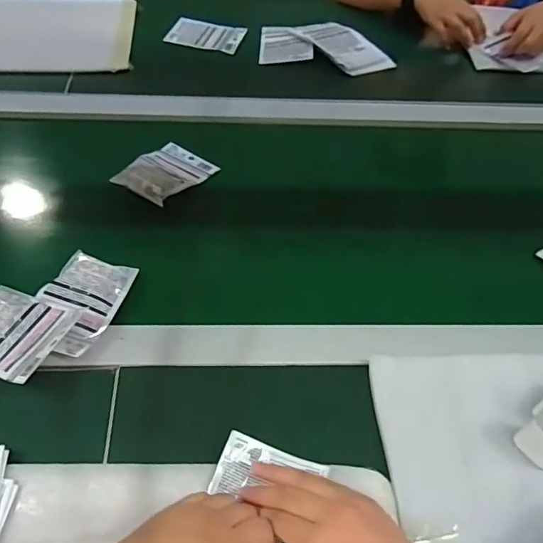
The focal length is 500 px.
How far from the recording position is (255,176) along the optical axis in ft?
2.914

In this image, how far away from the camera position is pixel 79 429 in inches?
18.31

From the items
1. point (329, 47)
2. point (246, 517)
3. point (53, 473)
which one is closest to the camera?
point (246, 517)

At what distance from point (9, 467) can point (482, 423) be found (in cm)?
45.7

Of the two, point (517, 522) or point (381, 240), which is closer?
point (517, 522)

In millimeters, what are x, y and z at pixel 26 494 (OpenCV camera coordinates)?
(-212, 193, 415)

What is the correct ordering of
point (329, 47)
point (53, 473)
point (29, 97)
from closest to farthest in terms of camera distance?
point (53, 473) → point (29, 97) → point (329, 47)

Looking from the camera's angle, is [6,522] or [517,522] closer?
[6,522]

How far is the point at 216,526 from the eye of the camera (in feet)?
1.196

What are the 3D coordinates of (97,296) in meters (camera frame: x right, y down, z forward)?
(-0.197, 0.028, 0.556)

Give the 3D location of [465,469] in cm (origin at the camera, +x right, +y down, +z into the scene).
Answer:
(19.9, 20.3, 51.6)

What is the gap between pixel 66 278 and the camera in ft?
1.836

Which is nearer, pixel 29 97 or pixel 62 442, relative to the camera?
pixel 62 442

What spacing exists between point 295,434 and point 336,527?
0.793ft

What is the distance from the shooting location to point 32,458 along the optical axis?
436 millimetres

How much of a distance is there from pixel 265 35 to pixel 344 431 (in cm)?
75.5

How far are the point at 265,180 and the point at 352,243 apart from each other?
0.616 ft

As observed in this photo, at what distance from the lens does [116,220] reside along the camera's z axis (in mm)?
876

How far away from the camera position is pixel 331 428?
23.45 inches

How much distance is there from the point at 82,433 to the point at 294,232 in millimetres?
531

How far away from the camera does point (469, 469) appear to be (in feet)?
1.683

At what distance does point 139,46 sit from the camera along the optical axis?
91.5 cm

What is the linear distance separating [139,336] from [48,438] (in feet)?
0.454
